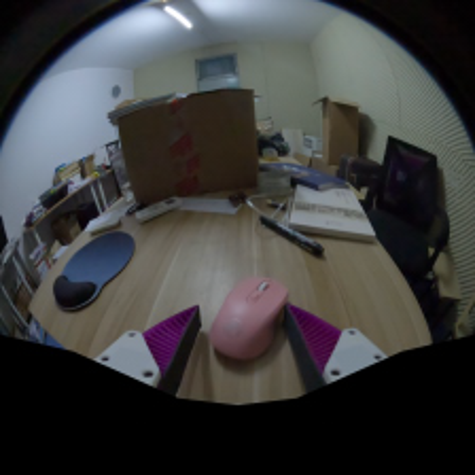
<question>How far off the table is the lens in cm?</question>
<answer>19.0 centimeters.</answer>
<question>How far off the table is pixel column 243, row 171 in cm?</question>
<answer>5.1 centimeters.</answer>
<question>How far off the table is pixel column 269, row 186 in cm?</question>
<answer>2.5 centimeters.</answer>
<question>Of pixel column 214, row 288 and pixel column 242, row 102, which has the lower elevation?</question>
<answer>Pixel column 214, row 288.</answer>
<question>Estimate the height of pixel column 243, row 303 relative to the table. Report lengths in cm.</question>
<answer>4.5 centimeters.</answer>
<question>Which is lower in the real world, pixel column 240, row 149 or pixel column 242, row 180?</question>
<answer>Pixel column 242, row 180.</answer>
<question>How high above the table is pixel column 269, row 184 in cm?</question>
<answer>3.0 centimeters.</answer>
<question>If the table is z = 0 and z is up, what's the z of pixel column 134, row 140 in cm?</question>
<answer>21.3 centimeters.</answer>
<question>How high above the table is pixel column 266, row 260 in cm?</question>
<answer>0.0 centimeters.</answer>
